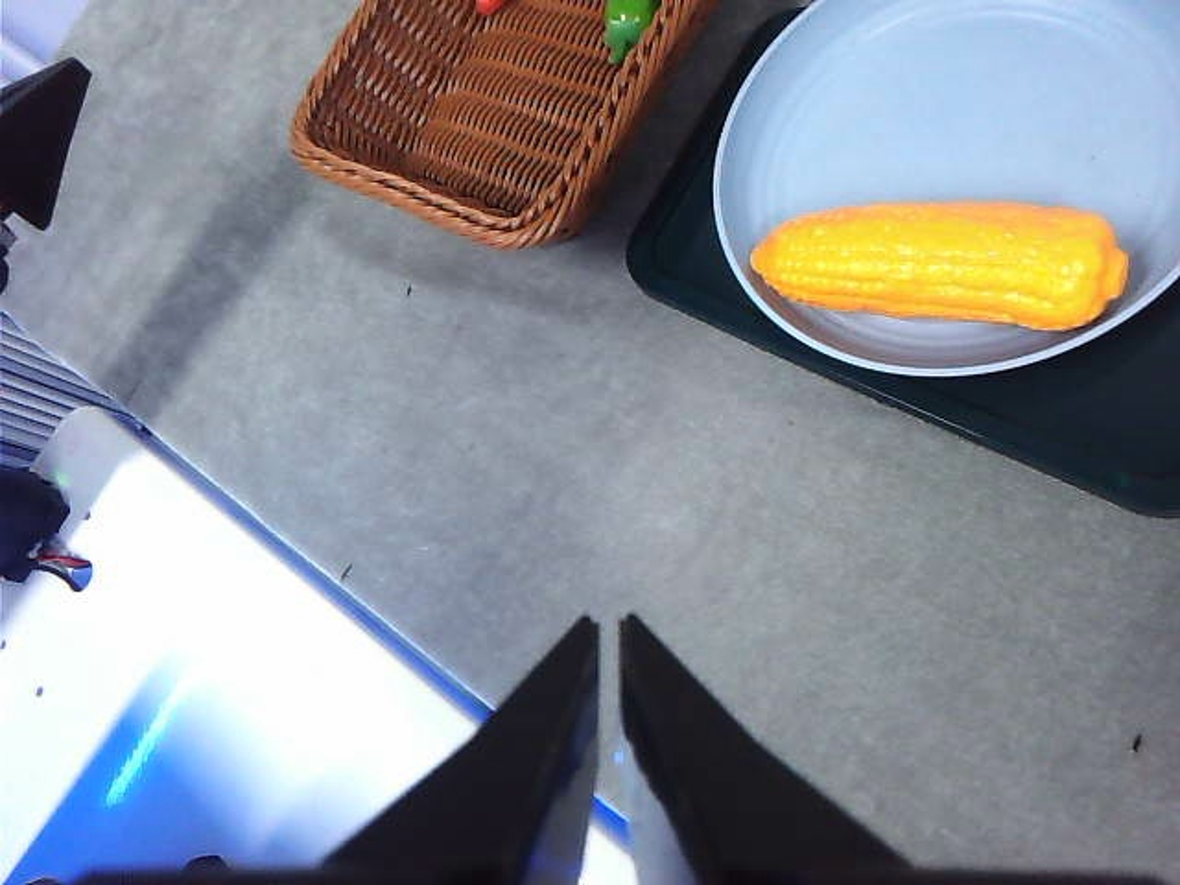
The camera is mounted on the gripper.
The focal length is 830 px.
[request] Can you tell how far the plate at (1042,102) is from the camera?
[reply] Around 34.9 cm
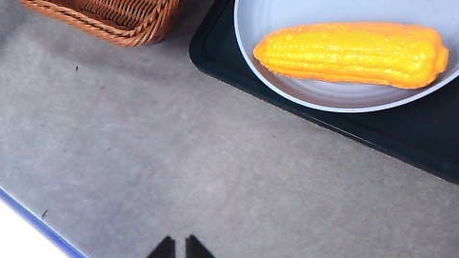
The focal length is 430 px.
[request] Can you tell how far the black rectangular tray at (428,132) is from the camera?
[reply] Around 31.0 cm
